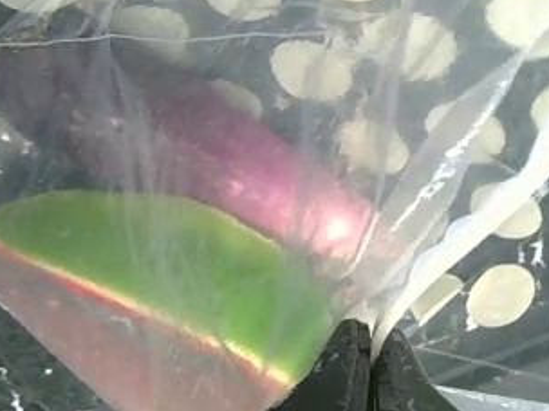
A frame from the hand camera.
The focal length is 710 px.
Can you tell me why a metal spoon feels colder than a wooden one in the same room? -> Metal conducts heat away from your skin faster than wood does.
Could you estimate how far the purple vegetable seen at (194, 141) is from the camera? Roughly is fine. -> 17 centimetres.
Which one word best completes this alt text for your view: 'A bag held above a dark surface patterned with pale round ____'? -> Spots
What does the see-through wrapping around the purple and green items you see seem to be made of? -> It seems to be made of thin, clear plastic.
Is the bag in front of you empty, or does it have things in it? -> It has things in it
